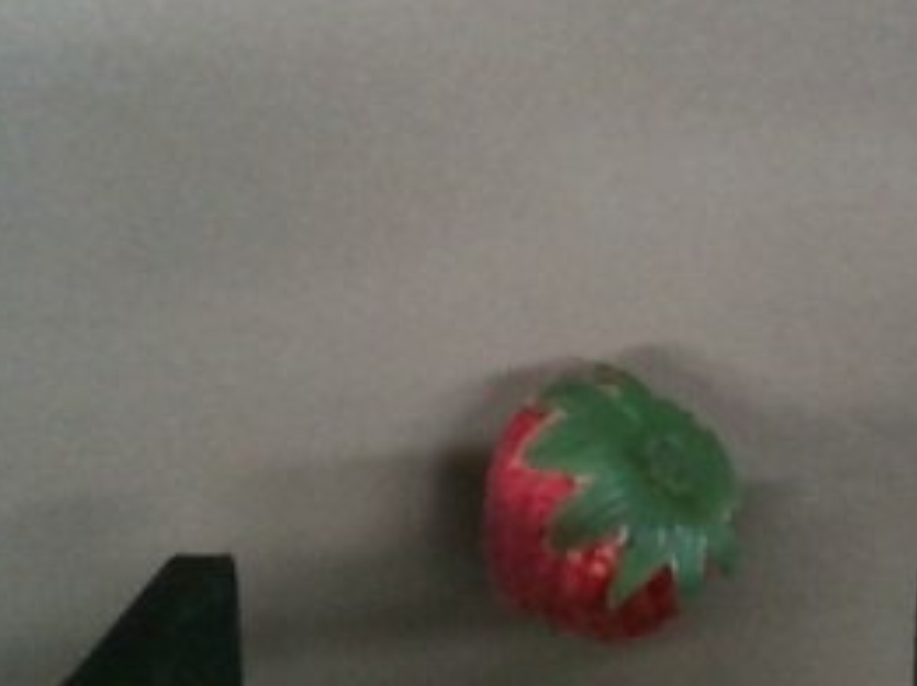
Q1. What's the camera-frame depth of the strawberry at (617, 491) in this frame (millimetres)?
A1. 159 mm

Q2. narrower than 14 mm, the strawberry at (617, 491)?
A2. no

